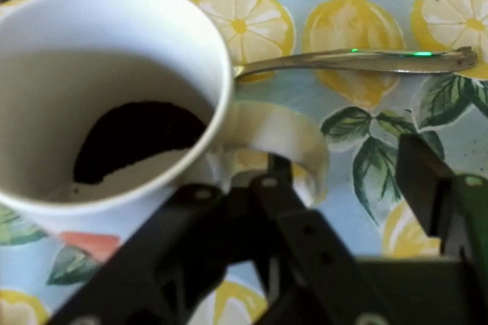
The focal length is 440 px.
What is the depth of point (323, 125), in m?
0.24
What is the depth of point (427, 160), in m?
0.14
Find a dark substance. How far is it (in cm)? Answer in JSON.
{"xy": [146, 128], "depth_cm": 18.3}
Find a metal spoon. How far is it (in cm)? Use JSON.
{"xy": [360, 59], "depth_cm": 25.2}
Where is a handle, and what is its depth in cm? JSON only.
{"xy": [267, 128], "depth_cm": 15.9}
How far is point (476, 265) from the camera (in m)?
0.09
